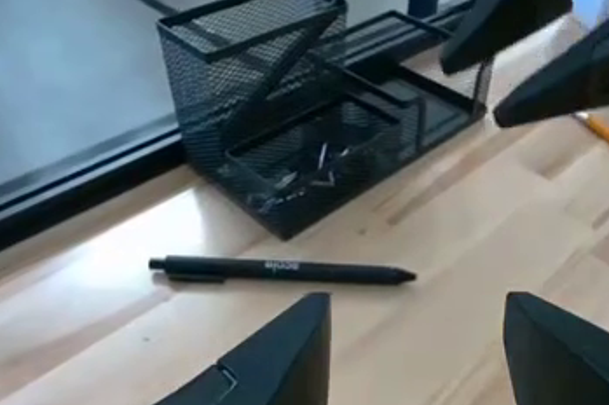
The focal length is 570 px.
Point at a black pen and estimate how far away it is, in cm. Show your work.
Position in the image: (281, 269)
Opposite edges: (148, 267), (415, 278)
Size in pixels = sqrt((415 - 148)^2 + (278 - 267)^2) = 267 px
Actual size ≈ 14.5 cm
Distance from the camera = focal length * actual size / size in pixels = 570 * 14.5 / 267 = 31.0 cm
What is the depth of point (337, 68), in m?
0.373
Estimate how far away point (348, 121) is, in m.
0.379
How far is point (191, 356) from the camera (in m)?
0.268
